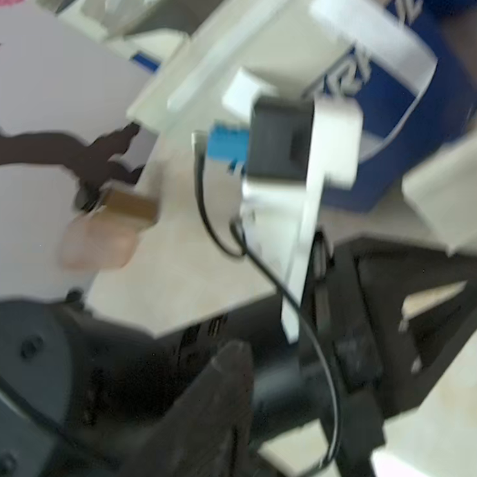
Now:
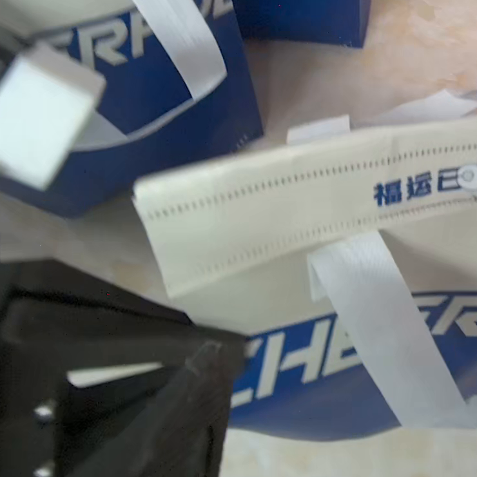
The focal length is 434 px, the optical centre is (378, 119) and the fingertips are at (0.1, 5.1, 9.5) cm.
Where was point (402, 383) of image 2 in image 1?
out of view
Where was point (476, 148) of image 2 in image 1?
out of view
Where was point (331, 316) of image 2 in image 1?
out of view
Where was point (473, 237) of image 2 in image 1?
out of view
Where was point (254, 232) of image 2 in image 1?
out of view
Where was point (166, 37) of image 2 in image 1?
[386, 54]
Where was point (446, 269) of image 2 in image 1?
out of view
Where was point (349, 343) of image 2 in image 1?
out of view
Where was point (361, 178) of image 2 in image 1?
out of view
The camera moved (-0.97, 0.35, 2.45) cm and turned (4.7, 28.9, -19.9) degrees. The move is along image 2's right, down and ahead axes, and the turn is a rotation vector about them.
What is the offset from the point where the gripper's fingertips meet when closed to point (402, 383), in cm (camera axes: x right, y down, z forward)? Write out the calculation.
Match in image 1: out of view, so can't triangulate
Depth by eye ≈ 15.6 cm
Right of the camera ≈ 0.9 cm
Down from the camera ≈ 8.9 cm
From the fingertips = (right, down, depth) − fingertips = (0.9, 8.9, 15.6) − (0.1, 5.1, 9.5) = (0.8, 3.8, 6.1) cm
Would closing now pinch that exact spot? no
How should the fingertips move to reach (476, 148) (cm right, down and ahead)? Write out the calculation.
Match in image 1: out of view, so can't triangulate
Depth by eye ≈ 14.2 cm
Right of the camera = (x − centre x) × depth ÷ focal length = (476 − 378) × 14.2 ÷ 434 = 3.2 cm
Down from the camera = (y − centre y) × depth ÷ focal length = (148 − 119) × 14.2 ÷ 434 = 0.9 cm
From the fingertips = (right, down, depth) − fingertips = (3.2, 0.9, 14.2) − (0.1, 5.1, 9.5) = (3.1, -4.2, 4.7) cm
Would closing now pinch that exact spot? no
